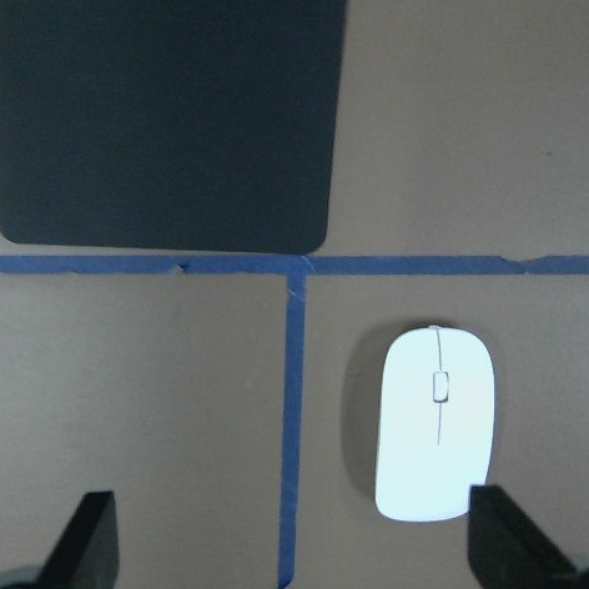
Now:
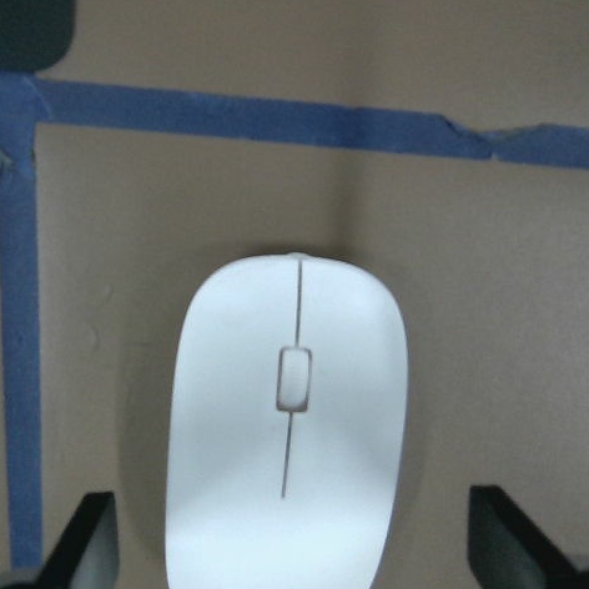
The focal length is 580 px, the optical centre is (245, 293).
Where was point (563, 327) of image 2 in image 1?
[570, 351]
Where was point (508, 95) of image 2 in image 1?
[530, 244]
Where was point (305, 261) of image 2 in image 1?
[439, 329]
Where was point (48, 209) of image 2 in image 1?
[310, 313]
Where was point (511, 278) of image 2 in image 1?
[540, 329]
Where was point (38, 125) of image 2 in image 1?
[307, 276]
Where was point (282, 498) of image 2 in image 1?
[437, 444]
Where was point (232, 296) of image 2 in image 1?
[406, 349]
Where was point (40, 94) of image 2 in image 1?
[309, 262]
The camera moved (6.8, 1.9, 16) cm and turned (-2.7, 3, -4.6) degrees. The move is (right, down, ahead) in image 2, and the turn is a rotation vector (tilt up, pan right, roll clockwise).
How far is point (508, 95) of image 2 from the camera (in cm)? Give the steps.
Match in image 1: (530, 244)
Lens distortion: small
Without the rotation = (530, 244) rotated by (2.7, -3, 4.6) degrees = (498, 239)
Parallax in y = 239 - 95 = 144 px
Pixels from centre = 239 - 293 = -54 px
Depth = (focal length × move down - pixels from centre × move ahead) / parallax = (580 × 1.9 - (-54) × 16) / 144 = (1102 - (-864)) / 144 = 1966 / 144 = 13.7 cm
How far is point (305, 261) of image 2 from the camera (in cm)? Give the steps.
Match in image 1: (439, 329)
Lens distortion: small
Without the rotation = (439, 329) rotated by (2.7, -3, 4.6) degrees = (403, 315)
Parallax in x = 403 - 305 = 98 px
Pixels from centre = 403 - 245 = 158 px
Depth = (focal length × move right - pixels from centre × move ahead) / parallax = (580 × 6.8 - 158 × 16) / 98 = (3944 - 2528) / 98 = 1416 / 98 = 14.4 cm
